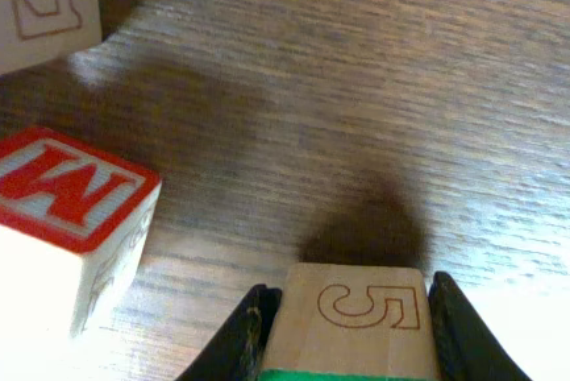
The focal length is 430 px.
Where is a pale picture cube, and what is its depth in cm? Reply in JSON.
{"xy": [350, 340], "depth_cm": 7.3}
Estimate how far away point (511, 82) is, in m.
0.084
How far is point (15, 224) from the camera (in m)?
0.068
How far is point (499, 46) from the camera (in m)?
0.081
